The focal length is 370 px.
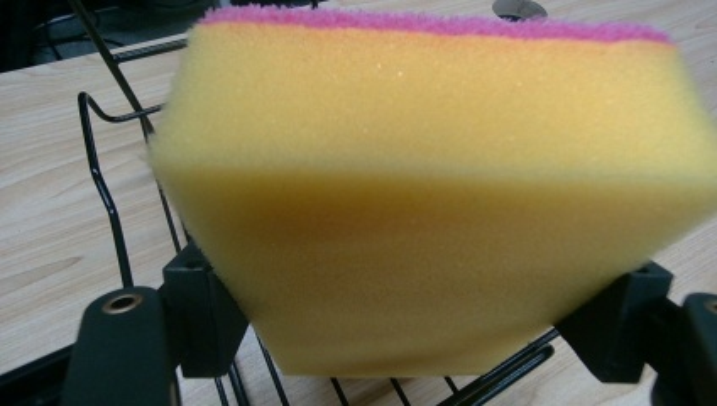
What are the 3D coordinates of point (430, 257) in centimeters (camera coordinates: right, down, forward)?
(1.0, 0.7, 4.9)

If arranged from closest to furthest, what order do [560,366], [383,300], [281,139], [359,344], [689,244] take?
1. [281,139]
2. [383,300]
3. [359,344]
4. [560,366]
5. [689,244]

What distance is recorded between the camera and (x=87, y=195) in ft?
0.673

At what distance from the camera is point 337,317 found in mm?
69

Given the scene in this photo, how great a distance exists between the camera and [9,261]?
18.2 cm

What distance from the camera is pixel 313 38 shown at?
4.2 cm

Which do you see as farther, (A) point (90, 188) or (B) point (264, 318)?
(A) point (90, 188)

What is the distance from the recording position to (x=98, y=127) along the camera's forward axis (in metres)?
0.234

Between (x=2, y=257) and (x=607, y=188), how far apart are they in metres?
0.252

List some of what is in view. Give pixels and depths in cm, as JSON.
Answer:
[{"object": "sponge", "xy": [432, 203], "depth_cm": 3.9}]

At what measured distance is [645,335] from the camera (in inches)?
2.63

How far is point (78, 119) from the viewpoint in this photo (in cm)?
23.8

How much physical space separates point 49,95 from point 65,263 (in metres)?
0.140

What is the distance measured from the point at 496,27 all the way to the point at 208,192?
0.039 m

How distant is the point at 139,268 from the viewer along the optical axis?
182 millimetres

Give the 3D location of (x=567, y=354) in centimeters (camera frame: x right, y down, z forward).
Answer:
(9.5, 6.9, 16.7)

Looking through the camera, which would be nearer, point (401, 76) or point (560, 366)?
point (401, 76)

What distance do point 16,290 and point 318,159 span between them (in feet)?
0.709
